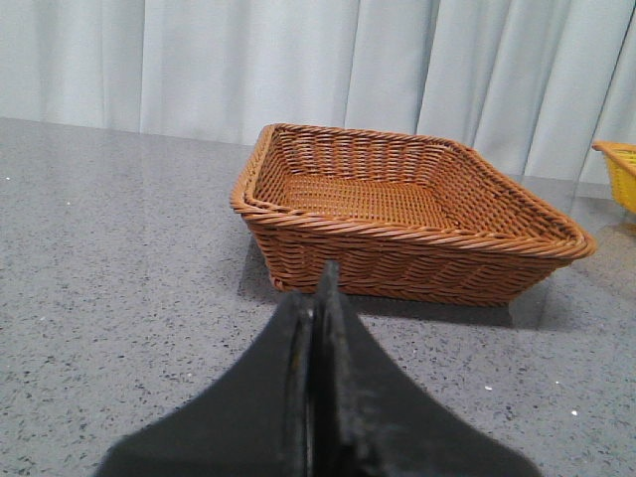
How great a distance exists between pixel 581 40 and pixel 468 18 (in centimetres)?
17.8

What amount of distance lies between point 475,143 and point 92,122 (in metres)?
0.605

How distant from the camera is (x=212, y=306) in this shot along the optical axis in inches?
12.36

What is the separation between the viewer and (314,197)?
527 millimetres

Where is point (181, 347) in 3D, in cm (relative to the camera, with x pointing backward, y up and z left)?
(-27.1, -7.2, 7.6)

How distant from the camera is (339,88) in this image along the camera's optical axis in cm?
74.7

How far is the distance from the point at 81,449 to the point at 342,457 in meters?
0.180

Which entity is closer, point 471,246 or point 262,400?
point 262,400

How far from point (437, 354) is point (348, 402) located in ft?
0.780

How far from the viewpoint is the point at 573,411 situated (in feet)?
0.845

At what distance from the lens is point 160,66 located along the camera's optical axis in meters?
0.733

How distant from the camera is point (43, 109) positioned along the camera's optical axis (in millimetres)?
758

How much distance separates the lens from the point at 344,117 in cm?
76.4

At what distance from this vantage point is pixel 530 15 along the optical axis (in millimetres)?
720

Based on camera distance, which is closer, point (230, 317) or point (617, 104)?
point (230, 317)

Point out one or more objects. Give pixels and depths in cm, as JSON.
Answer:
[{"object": "brown wicker basket", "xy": [398, 247], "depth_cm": 30.0}]

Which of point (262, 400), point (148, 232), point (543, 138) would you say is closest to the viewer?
point (262, 400)

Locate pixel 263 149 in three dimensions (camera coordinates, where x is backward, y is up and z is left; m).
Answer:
(-0.465, 0.064, 0.053)
